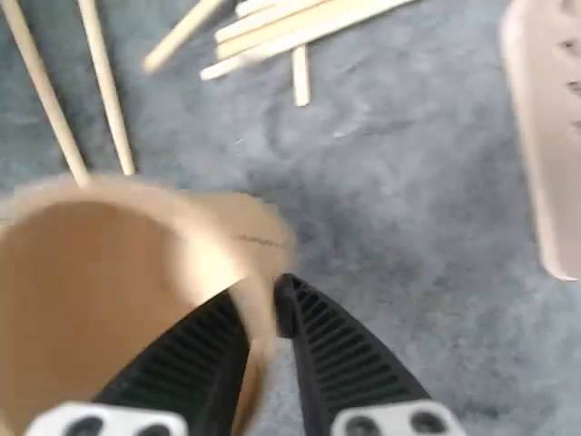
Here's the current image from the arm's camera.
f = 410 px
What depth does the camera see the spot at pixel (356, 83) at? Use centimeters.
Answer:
18.0
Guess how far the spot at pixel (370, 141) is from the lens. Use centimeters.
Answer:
18.6
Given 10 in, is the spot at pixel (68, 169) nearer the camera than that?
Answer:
Yes.
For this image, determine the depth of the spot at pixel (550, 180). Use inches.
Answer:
7.3
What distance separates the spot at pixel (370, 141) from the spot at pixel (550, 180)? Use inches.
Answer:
3.3
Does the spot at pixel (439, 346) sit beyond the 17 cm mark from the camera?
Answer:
Yes.
